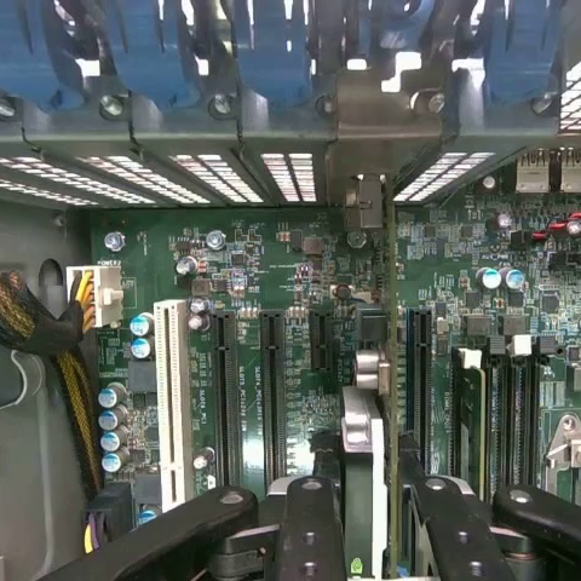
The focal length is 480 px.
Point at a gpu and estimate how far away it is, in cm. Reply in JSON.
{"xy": [362, 449], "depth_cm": 12.6}
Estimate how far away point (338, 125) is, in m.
0.09
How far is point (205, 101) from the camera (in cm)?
8.9
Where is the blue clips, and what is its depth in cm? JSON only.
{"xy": [275, 55], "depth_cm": 7.9}
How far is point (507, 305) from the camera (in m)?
0.20
